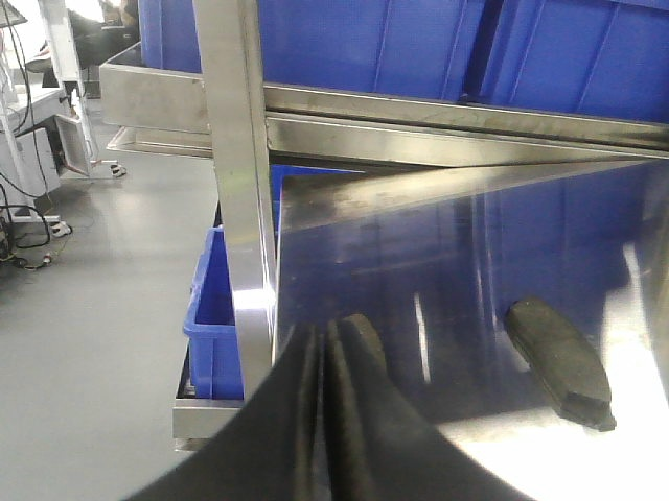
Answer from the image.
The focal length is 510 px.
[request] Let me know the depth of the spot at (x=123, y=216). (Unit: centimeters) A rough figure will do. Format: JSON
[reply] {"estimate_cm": 252}
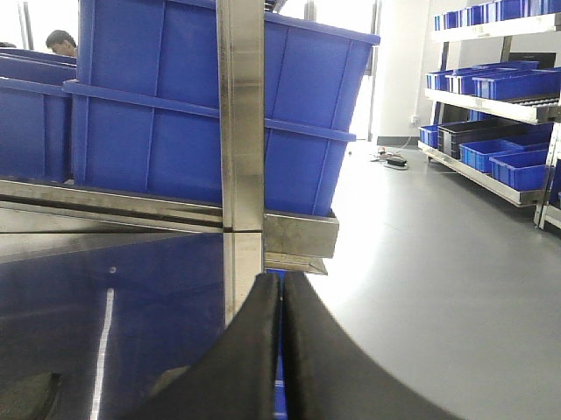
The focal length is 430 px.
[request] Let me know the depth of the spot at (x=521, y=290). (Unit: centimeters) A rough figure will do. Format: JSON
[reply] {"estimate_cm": 227}
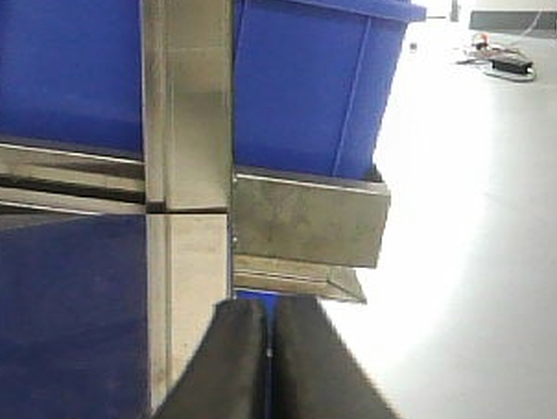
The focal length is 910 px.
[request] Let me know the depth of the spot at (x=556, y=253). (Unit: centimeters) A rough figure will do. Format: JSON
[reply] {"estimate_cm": 273}
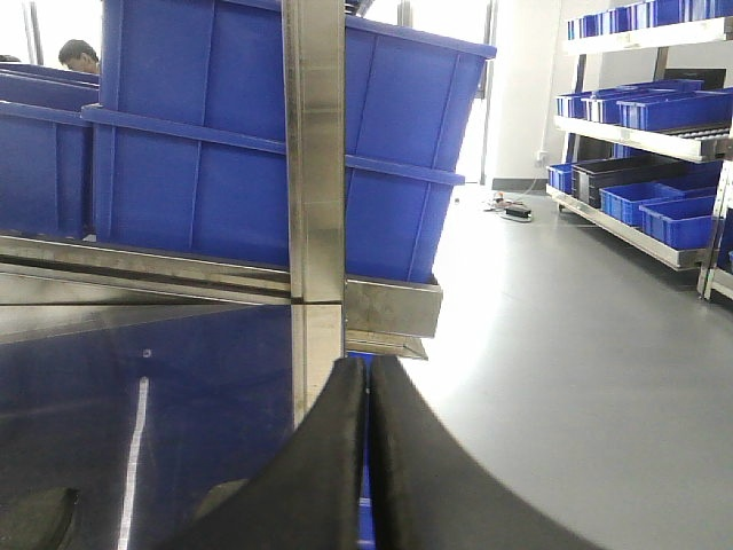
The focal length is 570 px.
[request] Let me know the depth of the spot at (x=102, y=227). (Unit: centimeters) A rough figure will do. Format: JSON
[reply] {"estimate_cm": 73}
